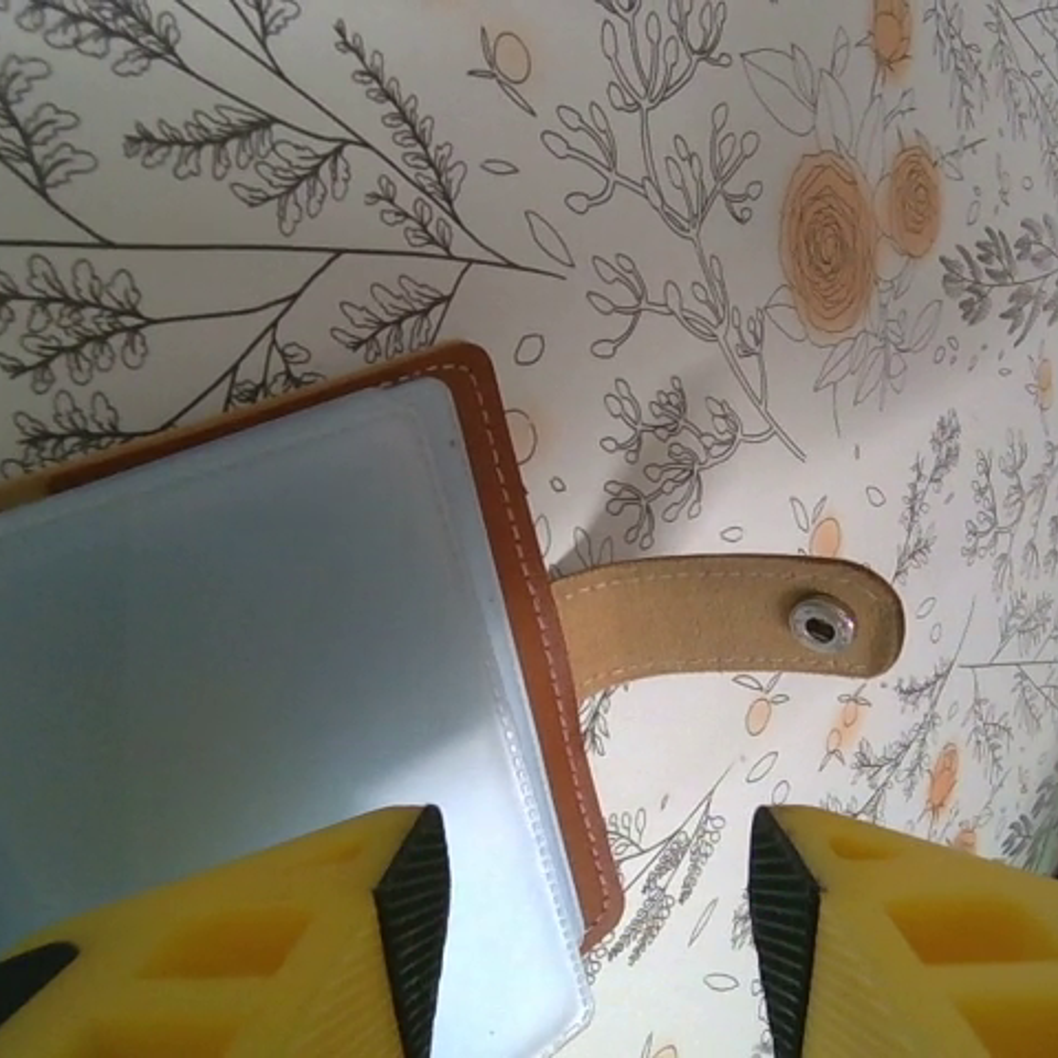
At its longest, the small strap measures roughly five centimetres.
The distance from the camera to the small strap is fourteen centimetres.
